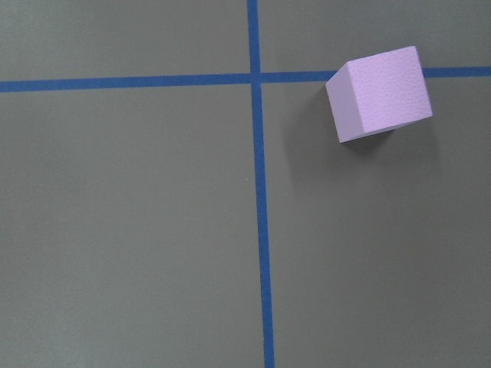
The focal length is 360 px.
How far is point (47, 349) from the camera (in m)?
0.335
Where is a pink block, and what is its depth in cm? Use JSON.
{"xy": [377, 93], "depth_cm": 28.7}
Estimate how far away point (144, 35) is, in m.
0.336
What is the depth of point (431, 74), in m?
0.356
